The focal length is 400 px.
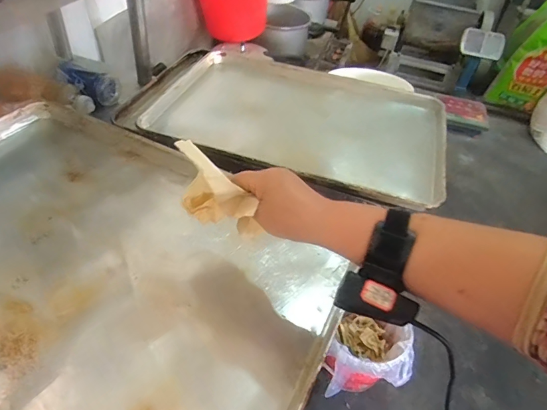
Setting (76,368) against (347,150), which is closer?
(76,368)

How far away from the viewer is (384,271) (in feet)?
1.19

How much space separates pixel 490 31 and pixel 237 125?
7.538ft

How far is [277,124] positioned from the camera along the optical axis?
2.850ft

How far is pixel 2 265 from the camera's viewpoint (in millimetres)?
485

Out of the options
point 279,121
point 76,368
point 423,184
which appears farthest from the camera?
point 279,121

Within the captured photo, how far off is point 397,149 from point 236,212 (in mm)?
530

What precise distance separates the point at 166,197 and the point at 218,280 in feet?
0.51

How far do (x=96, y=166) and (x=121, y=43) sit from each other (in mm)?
823

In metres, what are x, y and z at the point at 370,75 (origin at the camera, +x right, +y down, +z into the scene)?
(0.322, -0.429, 1.310)

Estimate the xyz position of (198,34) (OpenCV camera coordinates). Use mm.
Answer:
(-322, -733, 1704)

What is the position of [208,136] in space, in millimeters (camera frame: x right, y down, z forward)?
(-137, -145, 835)

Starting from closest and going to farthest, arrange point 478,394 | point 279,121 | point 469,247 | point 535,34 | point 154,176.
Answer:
point 469,247, point 154,176, point 279,121, point 478,394, point 535,34

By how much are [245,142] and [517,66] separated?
2.32 m

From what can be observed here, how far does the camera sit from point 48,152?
0.62 metres

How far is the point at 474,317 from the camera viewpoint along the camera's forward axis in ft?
1.10

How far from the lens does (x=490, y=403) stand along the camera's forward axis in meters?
1.30

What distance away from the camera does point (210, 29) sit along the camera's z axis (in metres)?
1.70

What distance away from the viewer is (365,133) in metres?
0.86

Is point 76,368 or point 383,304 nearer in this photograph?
point 383,304

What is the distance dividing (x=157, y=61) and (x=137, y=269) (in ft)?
4.19

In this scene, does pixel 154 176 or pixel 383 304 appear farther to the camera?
pixel 154 176

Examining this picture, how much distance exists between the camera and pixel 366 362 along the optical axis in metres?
1.13
